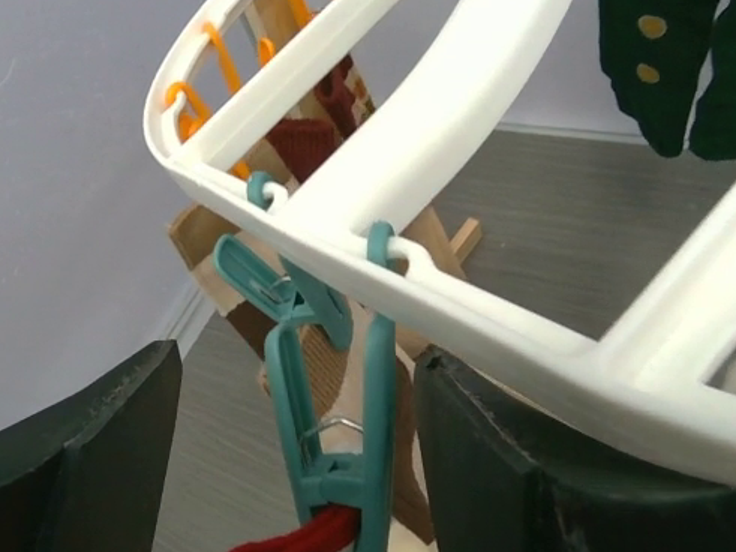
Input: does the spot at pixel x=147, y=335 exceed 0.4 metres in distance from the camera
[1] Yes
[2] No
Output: [1] Yes
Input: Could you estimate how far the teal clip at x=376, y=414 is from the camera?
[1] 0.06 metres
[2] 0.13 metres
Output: [2] 0.13 metres
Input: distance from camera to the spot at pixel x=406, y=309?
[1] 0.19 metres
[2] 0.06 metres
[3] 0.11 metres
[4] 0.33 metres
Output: [3] 0.11 metres
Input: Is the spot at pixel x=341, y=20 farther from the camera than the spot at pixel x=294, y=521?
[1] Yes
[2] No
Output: [2] No
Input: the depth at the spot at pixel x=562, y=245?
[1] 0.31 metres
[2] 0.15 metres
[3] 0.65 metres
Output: [3] 0.65 metres
